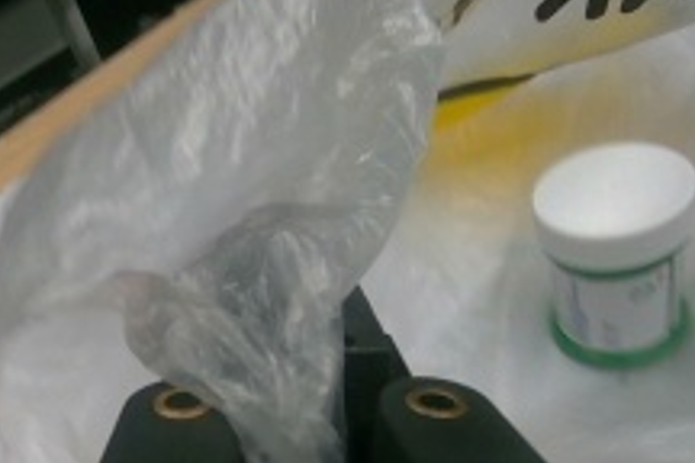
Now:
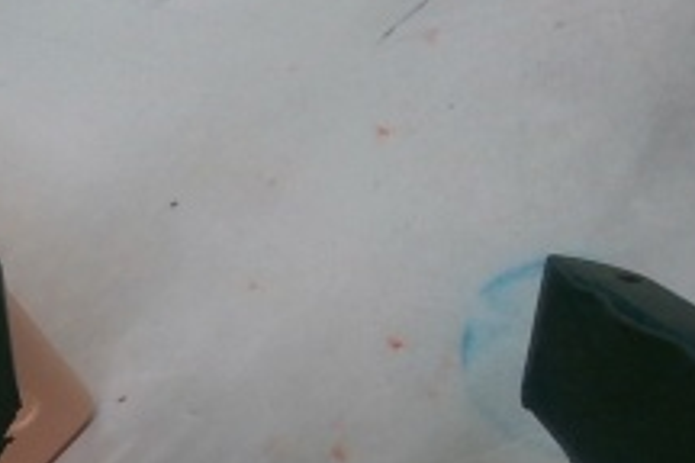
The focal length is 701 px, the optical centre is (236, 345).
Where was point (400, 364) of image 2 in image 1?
out of view
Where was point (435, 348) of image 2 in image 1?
out of view
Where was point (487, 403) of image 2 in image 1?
out of view
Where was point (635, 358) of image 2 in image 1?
on the gripper
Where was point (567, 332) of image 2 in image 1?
on the gripper
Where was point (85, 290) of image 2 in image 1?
out of view
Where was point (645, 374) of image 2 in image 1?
on the gripper
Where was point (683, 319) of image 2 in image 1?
on the gripper
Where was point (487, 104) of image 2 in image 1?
out of view
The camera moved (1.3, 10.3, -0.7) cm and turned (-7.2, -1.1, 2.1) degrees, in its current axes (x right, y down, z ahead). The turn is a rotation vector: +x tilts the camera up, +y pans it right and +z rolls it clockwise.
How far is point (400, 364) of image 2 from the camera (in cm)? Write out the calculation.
In image 1: out of view, so can't triangulate
Estimated depth: about 15.4 cm
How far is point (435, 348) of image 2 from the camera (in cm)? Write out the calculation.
In image 1: out of view, so can't triangulate
Estimated depth: about 15.4 cm
